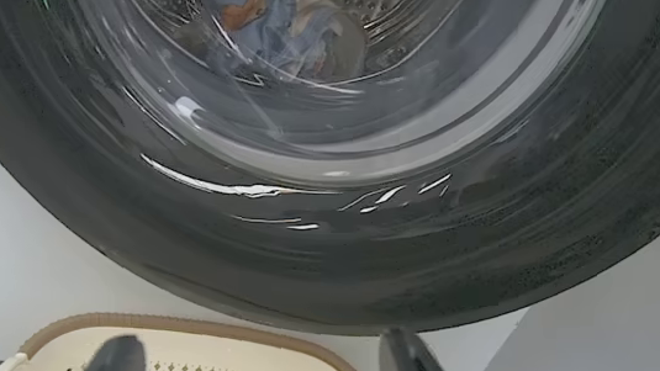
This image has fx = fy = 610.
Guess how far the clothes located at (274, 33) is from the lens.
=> Depth: 47.1 centimeters.
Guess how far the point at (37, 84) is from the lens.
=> Depth: 34.8 centimeters.
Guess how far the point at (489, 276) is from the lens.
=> Depth: 36.2 centimeters.
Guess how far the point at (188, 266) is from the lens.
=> Depth: 37.9 centimeters.
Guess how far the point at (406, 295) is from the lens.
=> Depth: 37.4 centimeters.
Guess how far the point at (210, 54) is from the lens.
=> Depth: 44.8 centimeters.
